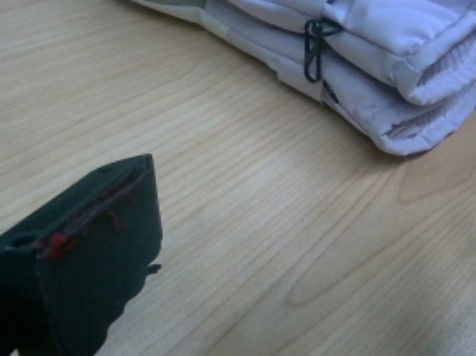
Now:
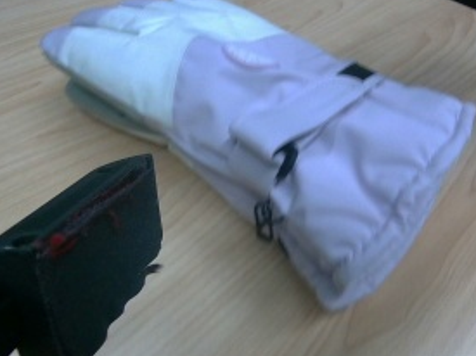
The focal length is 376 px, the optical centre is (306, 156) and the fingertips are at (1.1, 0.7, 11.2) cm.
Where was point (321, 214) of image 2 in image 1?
[384, 7]
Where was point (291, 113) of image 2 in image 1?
out of view
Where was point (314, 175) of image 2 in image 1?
out of view
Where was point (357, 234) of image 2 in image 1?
[428, 22]
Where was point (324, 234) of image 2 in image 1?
[388, 23]
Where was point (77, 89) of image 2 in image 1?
out of view
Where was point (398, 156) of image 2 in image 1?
out of view
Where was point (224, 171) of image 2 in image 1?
[267, 7]
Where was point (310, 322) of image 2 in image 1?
[360, 176]
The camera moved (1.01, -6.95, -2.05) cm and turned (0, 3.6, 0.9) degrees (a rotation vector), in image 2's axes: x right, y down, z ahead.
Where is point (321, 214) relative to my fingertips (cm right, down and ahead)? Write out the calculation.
Same point in image 1: (384, 7)
Lens distortion: small
Without the rotation = (384, 7) rotated by (0, -3.6, -0.9) degrees = (357, 8)
Parallax in y = 8 - 214 = -206 px
Pixels from centre = 8 - 156 = -148 px
Depth = (focal length · move down - pixels from centre · move ahead) / parallax = (376 · (-6.95) - (-148) · (-2.05)) / (-206) = (-2613.2 - 303.4) / (-206) = -2916.6 / (-206) = 14.2 cm
Right of the camera = (x - centre x) · depth / focal length = (321 - 306) · 14.2 / 376 = 0.6 cm
Down from the camera = (y - centre y) · depth / focal length = (214 - 156) · 14.2 / 376 = 2.2 cm
Offset = (right, down, depth) - fingertips = (0.6, 2.2, 14.2) - (1.1, 0.7, 11.2) = (-0.5, 1.5, 3.0) cm
Between the fingers? no
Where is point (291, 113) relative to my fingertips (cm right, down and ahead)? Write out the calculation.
Same point in image 1: out of view, so can't triangulate
Depth by eye ≈ 16.5 cm
Right of the camera = (x - centre x) · depth / focal length = (291 - 306) · 16.5 / 376 = -0.7 cm
Down from the camera = (y - centre y) · depth / focal length = (113 - 156) · 16.5 / 376 = -1.9 cm
Offset = (right, down, depth) - fingertips = (-0.7, -1.9, 16.5) - (1.1, 0.7, 11.2) = (-1.8, -2.6, 5.3) cm
Between the fingers? no
